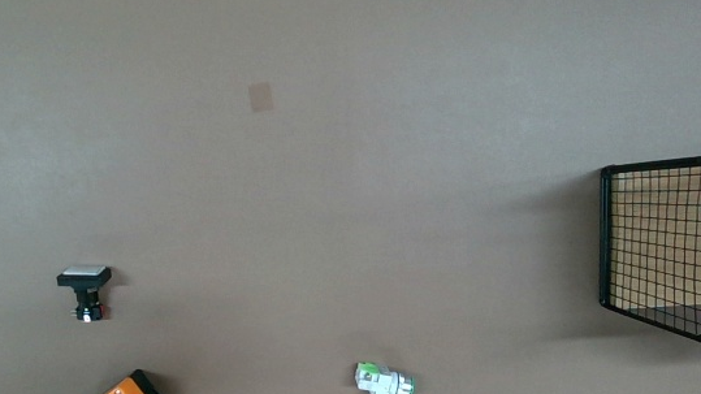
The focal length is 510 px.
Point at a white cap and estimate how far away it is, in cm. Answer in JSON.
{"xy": [86, 293], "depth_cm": 56.4}
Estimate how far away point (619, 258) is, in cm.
53.7
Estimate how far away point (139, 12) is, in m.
0.540
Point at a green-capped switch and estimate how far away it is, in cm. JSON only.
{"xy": [384, 380], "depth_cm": 55.2}
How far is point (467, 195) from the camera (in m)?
0.555
